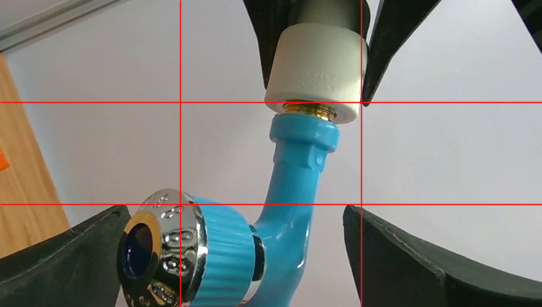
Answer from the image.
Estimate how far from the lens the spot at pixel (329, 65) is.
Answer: About 13.6 centimetres from the camera.
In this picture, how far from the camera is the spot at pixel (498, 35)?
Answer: About 76.4 centimetres.
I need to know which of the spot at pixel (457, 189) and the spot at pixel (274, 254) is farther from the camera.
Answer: The spot at pixel (457, 189).
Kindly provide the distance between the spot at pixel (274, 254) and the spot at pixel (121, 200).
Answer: Roughly 60.3 centimetres in a straight line.
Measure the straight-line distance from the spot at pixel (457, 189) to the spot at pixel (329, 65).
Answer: About 66.4 centimetres, straight-line.
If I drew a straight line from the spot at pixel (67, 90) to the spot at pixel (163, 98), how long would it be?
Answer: It comes to 18.4 centimetres.
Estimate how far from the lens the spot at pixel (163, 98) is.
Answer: Somewhere near 69.5 centimetres.
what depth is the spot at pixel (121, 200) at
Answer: It's 65.7 centimetres away.
